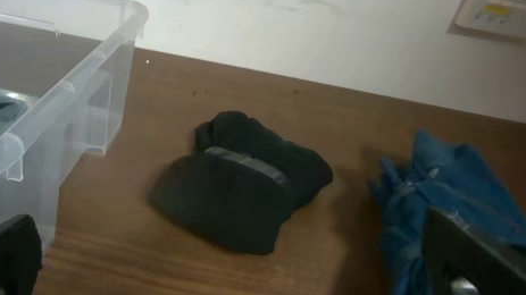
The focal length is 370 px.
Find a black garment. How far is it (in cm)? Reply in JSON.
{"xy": [230, 195], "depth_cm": 29.7}
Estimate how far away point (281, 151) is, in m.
0.365
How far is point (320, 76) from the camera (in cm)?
64.2
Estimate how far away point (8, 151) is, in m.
0.159
